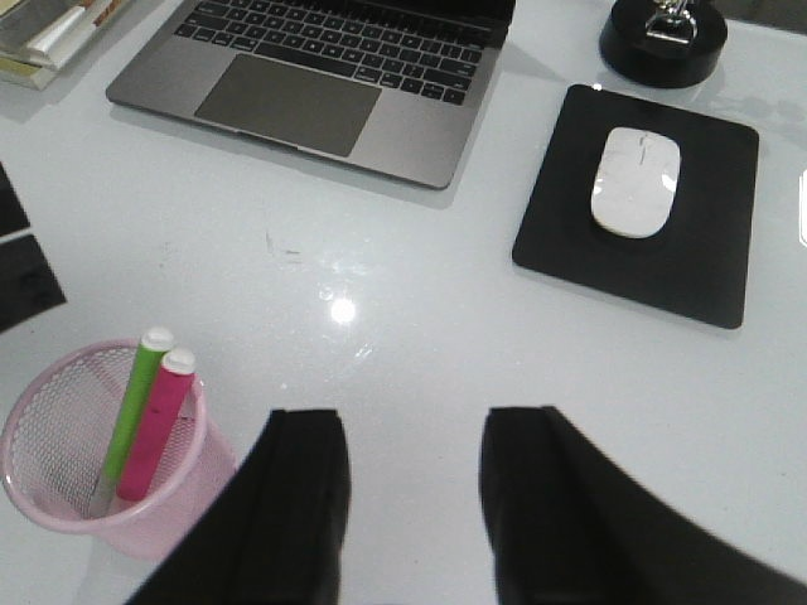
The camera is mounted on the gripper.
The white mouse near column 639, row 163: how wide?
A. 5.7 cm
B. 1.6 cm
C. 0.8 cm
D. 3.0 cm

A

